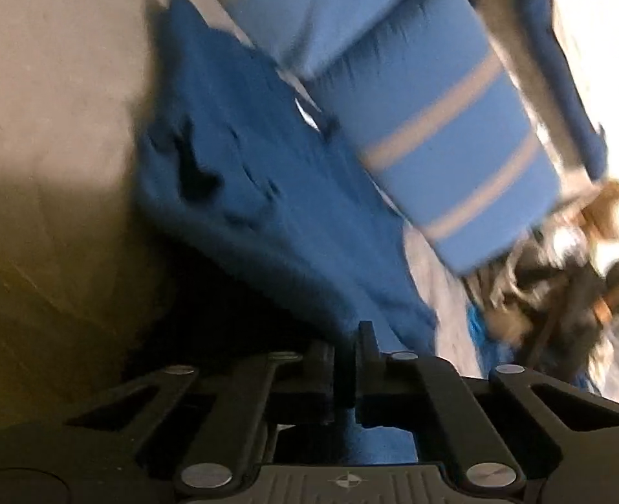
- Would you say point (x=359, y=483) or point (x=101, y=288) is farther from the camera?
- point (x=101, y=288)
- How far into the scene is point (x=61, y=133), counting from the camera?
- 28.0 cm
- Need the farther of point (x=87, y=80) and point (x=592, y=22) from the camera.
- point (x=592, y=22)
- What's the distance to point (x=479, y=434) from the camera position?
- 7.1 cm
